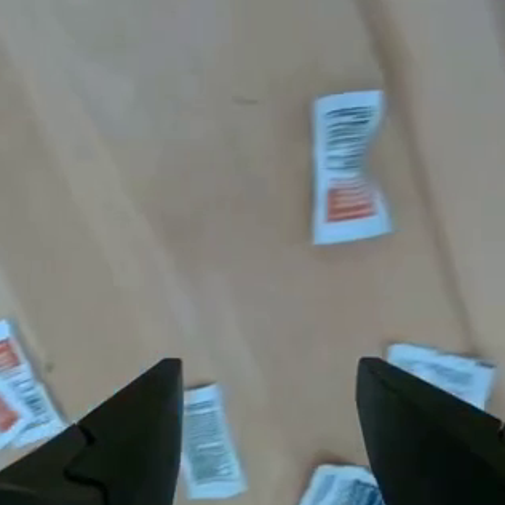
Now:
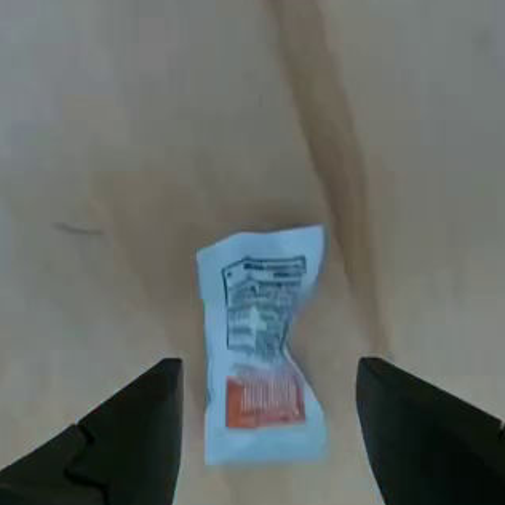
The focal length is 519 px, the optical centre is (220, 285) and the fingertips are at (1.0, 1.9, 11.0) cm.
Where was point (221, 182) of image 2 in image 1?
[323, 66]
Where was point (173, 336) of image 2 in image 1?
[294, 169]
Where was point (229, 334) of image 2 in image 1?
[326, 160]
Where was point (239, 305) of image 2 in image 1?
[332, 140]
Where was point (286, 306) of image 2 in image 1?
[361, 136]
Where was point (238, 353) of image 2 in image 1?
[333, 171]
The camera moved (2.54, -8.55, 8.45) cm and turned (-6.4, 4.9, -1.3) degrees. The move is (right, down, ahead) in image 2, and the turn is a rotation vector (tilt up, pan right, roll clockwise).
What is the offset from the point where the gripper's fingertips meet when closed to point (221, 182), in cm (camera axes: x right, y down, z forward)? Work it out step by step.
In image 1: (323, 66)
Lens distortion: small
With the camera's turn undone = (323, 66) rotated by (6.4, -4.9, 1.3) degrees = (288, 0)
Parallax in y = 0 − 182 = -182 px
Pixels from centre = 0 − 285 = -285 px
Depth = (focal length × move down − pixels from centre × move ahead) ÷ parallax = (519 × (-8.55) − (-285) × 8.45) ÷ (-182) = (-4437.45 − (-2408.25)) ÷ (-182) = -2029.2 ÷ (-182) = 11.1 cm
Right of the camera = (x − centre x) × depth ÷ focal length = (221 − 220) × 11.1 ÷ 519 = 0.0 cm
Down from the camera = (y − centre y) × depth ÷ focal length = (182 − 285) × 11.1 ÷ 519 = -2.2 cm
From the fingertips = (right, down, depth) − fingertips = (0.0, -2.2, 11.1) − (1.0, 1.9, 11.0) = (-1.0, -4.1, 0.1) cm
Would closing now pinch that exact spot? no
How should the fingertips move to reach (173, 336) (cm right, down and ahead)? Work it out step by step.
In image 1: (294, 169)
Lens distortion: small
With the camera's turn undone = (294, 169) rotated by (6.4, -4.9, 1.3) degrees = (254, 109)
Parallax in y = 109 − 336 = -227 px
Pixels from centre = 109 − 285 = -176 px
Depth = (focal length × move down − pixels from centre × move ahead) ÷ parallax = (519 × (-8.55) − (-176) × 8.45) ÷ (-227) = (-4437.45 − (-1487.2)) ÷ (-227) = -2950.25 ÷ (-227) = 13.0 cm
Right of the camera = (x − centre x) × depth ÷ focal length = (173 − 220) × 13.0 ÷ 519 = -1.2 cm
Down from the camera = (y − centre y) × depth ÷ focal length = (336 − 285) × 13.0 ÷ 519 = 1.3 cm
From the fingertips = (right, down, depth) − fingertips = (-1.2, 1.3, 13.0) − (1.0, 1.9, 11.0) = (-2.2, -0.6, 2.0) cm
Would closing now pinch that exact spot? no
